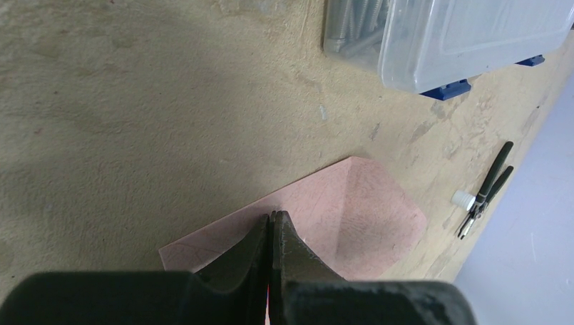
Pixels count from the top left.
The range from the camera to the spot at pixel <98, 11> is 7.4 centimetres.
In camera coordinates, the spot at pixel <306, 219> has a depth of 17.4 centimetres.
The difference in camera distance, the spot at pixel <525, 229> minus the spot at pixel <327, 102>, is 50.9 centimetres.
From the viewpoint of this photo, the spot at pixel <82, 133> is 8.3 centimetres away.
Between the spot at pixel <234, 211> and the spot at pixel <243, 286>, the nearer to the camera turns out to be the spot at pixel <243, 286>.
